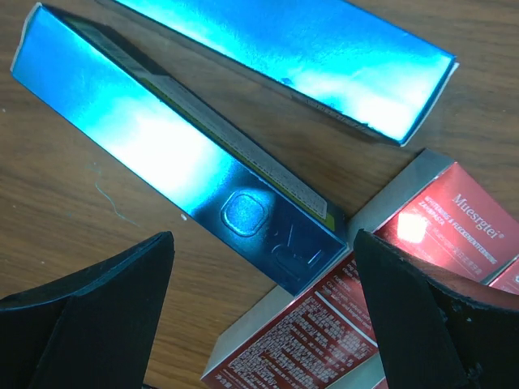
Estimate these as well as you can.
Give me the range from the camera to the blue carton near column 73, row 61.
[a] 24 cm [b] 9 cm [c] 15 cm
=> [c]
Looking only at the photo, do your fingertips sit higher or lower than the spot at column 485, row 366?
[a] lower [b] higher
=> [b]
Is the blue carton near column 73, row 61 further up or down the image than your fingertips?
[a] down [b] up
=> [b]
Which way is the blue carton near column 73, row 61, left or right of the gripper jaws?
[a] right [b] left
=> [b]
